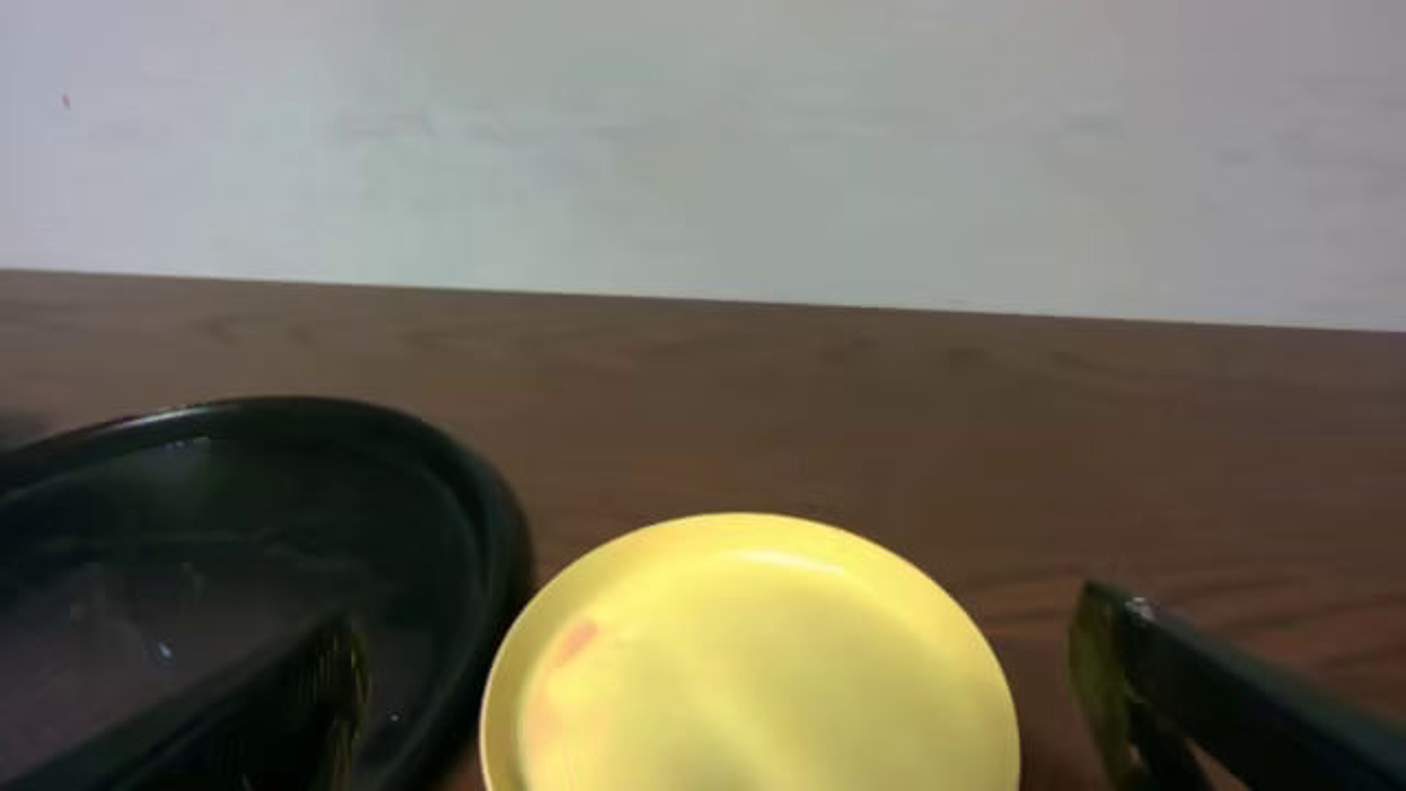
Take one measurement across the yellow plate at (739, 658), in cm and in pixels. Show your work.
Actual size ≈ 18.8 cm
Edges: (499, 652), (989, 652)
Size in pixels = 989 - 499 = 490 px
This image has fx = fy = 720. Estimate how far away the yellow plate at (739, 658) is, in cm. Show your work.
Distance = focal length · actual size / size in pixels = 720 · 18.8 / 490 = 27.6 cm
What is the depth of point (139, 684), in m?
0.28
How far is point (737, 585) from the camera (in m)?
0.32
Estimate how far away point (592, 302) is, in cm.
63.0
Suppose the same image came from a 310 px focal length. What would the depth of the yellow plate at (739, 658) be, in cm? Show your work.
Distance = focal length · actual size / size in pixels = 310 · 18.8 / 490 = 11.9 cm
